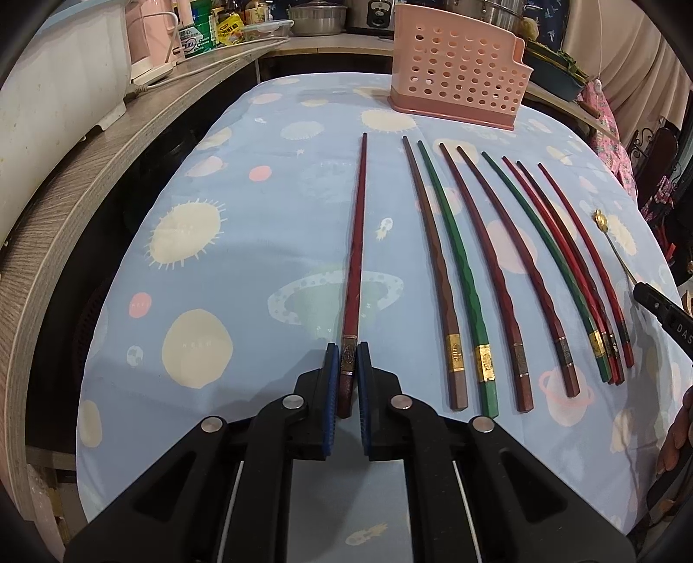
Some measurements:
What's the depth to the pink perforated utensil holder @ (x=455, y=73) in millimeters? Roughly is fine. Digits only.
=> 225
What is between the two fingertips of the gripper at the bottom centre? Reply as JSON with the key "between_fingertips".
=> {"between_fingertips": "dark red chopstick"}
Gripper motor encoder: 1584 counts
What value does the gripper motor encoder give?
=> The gripper motor encoder reads 1584 counts.
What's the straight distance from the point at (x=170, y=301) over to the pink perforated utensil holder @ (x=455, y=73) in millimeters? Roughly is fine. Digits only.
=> 363
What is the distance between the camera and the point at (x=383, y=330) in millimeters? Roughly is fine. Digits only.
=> 136
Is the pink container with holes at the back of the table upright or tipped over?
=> The pink container is standing upright.
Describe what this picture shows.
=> A black gripper reaches over a table with a blue planet-print cloth, where red, brown and green chopsticks are laid out in front of a pink perforated holder, with a small gold-tipped utensil and a second black tool at the right.
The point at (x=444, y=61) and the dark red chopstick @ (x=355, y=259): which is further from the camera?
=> point at (x=444, y=61)
